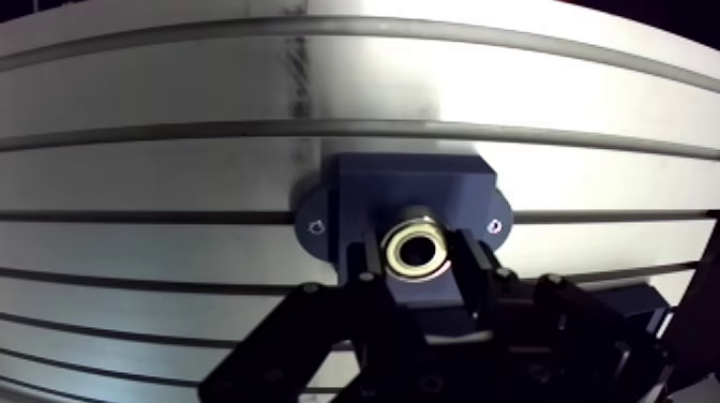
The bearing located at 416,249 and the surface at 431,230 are 1.2 cm apart.
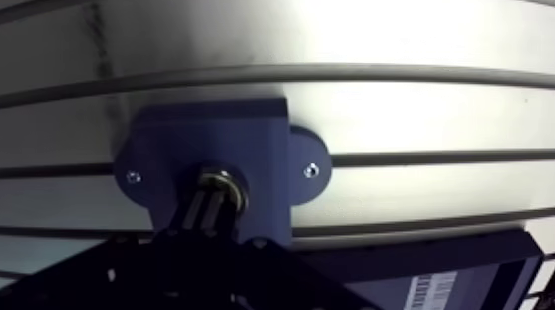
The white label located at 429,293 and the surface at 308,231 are 10.9 cm apart.
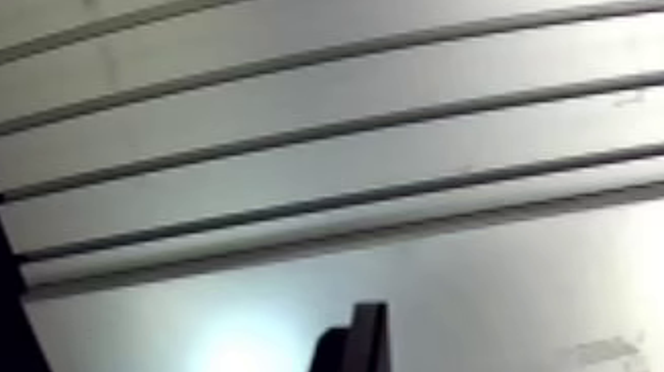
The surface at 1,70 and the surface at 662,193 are 46.7 cm apart.
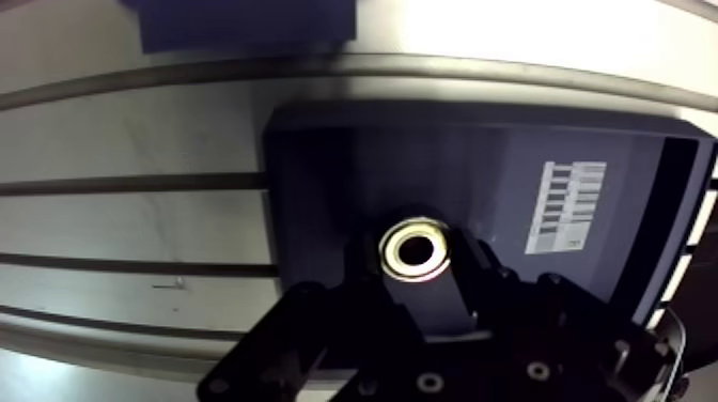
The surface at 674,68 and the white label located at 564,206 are 9.5 cm apart.
